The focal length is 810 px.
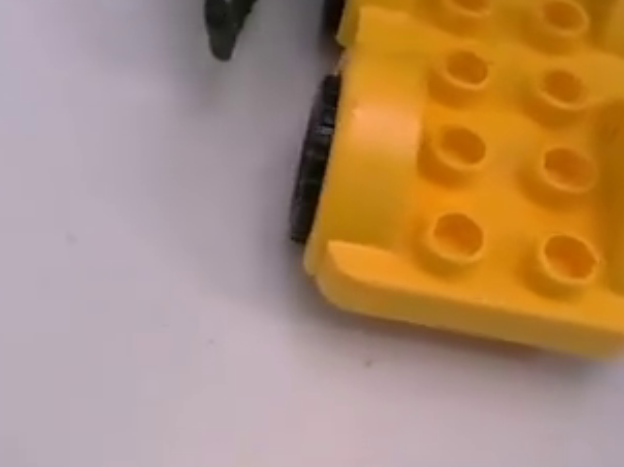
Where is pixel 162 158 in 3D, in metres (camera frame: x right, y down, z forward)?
(-0.027, -0.013, 0.144)

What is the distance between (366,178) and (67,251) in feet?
0.17

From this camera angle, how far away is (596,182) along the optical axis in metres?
0.13

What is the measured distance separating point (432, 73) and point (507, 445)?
6.0 centimetres

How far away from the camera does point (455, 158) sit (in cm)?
13.0

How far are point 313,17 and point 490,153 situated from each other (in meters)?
0.06

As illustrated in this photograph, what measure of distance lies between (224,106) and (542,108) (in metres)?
0.06

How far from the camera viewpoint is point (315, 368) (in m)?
0.13

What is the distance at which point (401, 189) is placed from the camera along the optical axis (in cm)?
11.5

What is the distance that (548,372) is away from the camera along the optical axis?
134 millimetres

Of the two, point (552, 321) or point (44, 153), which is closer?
point (552, 321)

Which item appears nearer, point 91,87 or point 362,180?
point 362,180

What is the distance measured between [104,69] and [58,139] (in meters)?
0.02

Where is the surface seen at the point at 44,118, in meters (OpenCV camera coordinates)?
(-0.048, -0.020, 0.144)

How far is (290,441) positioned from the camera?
120 millimetres

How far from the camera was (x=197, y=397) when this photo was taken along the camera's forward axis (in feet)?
0.40

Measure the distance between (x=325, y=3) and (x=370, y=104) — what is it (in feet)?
0.18

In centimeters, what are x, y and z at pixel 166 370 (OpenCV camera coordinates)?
(-2.3, 2.1, 12.3)

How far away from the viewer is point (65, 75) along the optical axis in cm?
15.0

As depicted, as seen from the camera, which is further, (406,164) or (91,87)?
(91,87)

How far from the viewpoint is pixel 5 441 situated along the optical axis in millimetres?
112
